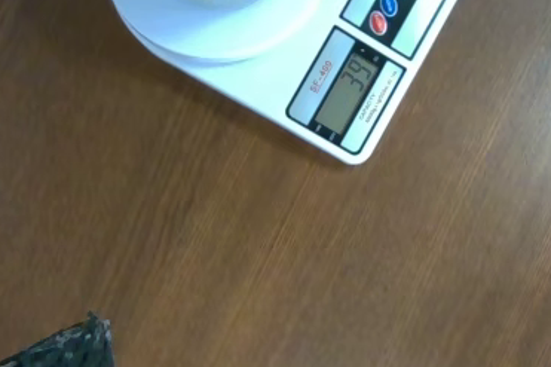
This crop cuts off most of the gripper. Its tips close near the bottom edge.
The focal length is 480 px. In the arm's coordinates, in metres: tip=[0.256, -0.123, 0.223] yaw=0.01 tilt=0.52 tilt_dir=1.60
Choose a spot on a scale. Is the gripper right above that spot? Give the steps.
Scale: at (380, 40)
Spot straight below the gripper: (345, 255)
Offset right in the picture ≈ 0.021 m
Offset up in the picture ≈ 0.143 m
Picture right, in the arm's axes = (cos(yaw), sin(yaw)) = (cos(0.01), sin(0.01)) = (1.000, 0.010)
Picture up, in the arm's axes = (-sin(yaw), cos(yaw)) = (-0.010, 1.000)
Move = offset right × picture right + offset up × picture up = 0.021 × (1.000, 0.010) + 0.143 × (-0.010, 1.000) = (0.020, 0.143) m
Goal = tip + move = (0.256, -0.123) + (0.020, 0.143) = (0.276, 0.020) m
Distance to move = √(0.020² + 0.143²) = 0.144 m
Lined up (within 0.02 m)? 0.144 ≥ 0.02, so no
